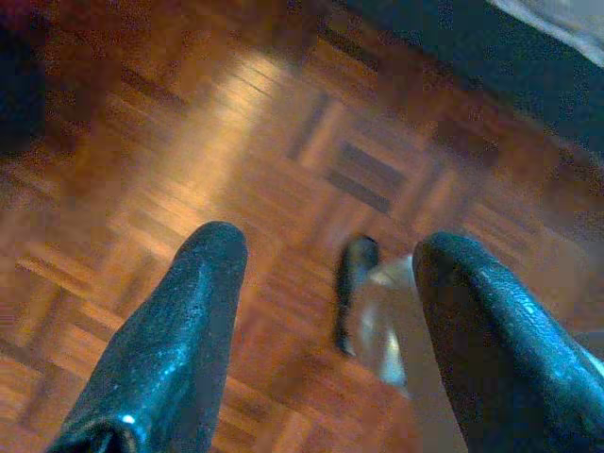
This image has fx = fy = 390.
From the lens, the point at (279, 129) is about 64cm away.
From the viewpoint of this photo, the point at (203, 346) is 6cm away.
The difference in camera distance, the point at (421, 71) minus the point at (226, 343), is 59cm.
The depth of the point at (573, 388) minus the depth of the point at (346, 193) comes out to -61cm.
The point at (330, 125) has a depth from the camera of 66cm.
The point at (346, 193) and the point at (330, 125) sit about 12cm from each other.
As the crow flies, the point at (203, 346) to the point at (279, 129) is 61cm.
